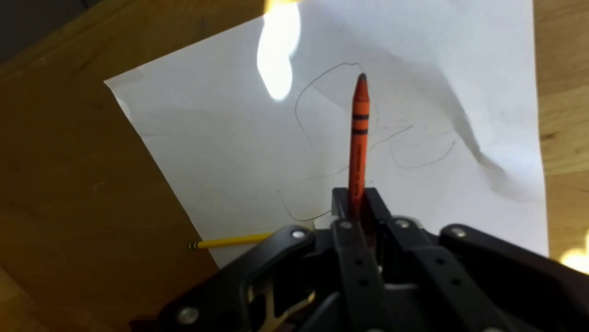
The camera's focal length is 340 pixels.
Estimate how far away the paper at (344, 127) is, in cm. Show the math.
True span ≈ 29.0 cm
Opposite edges: (134, 127), (537, 127)
Span in the image = 537 − 134 = 403 px
Distance = focal length × true span / span in the image = 340 × 29.0 / 403 = 24.5 cm
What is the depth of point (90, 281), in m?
0.446
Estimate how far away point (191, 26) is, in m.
0.225
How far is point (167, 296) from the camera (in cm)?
40.6
